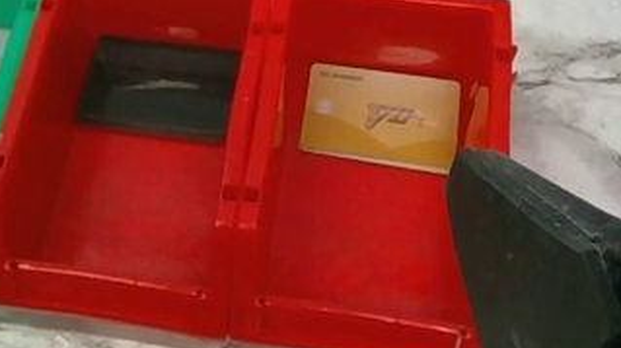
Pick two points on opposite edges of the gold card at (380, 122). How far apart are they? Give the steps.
Actual span ≈ 5.3 cm
Edge pixels: (375, 162), (387, 73)
Span in pixels = sqrt((387 - 375)^2 + (162 - 73)^2) = 90 px
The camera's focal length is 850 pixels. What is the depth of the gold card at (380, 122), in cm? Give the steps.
Depth = focal length * actual span / span in pixels = 850 * 5.3 / 90 = 50.1 cm
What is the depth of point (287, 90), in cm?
45.5
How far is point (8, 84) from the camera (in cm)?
42.2
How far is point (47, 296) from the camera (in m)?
0.411
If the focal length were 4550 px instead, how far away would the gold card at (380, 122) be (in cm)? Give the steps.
Depth = focal length * actual span / span in pixels = 4550 * 5.3 / 90 = 267.9 cm
